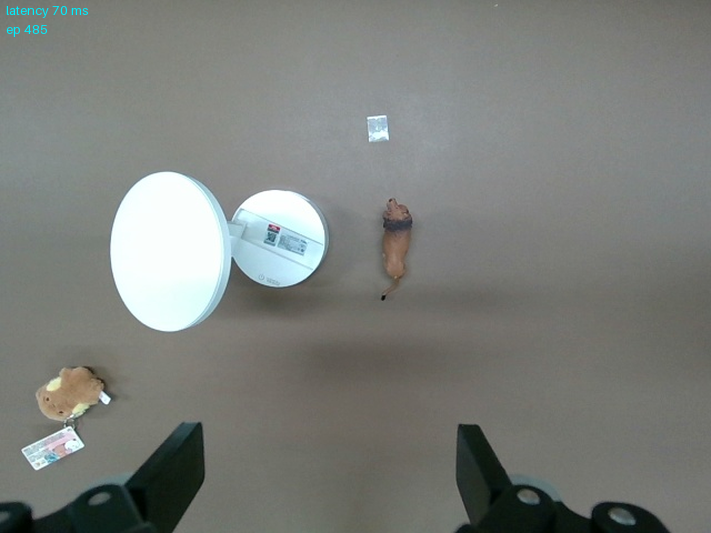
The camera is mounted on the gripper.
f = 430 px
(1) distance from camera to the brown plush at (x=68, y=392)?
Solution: 0.57 meters.
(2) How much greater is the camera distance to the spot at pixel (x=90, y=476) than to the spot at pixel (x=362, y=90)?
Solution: 0.11 meters.
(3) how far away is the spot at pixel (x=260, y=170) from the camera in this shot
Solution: 0.54 meters.
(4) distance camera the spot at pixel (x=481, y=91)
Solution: 0.51 meters.
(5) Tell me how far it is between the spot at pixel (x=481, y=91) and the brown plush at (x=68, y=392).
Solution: 0.66 meters.
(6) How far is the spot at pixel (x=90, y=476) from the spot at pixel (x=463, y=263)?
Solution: 0.61 meters.
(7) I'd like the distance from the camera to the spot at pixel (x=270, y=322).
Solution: 0.57 meters.
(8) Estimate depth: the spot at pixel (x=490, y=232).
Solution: 0.54 meters.
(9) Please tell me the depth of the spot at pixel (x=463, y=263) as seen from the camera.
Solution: 0.54 meters.
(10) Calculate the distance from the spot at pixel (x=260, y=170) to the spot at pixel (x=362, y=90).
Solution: 0.16 meters.
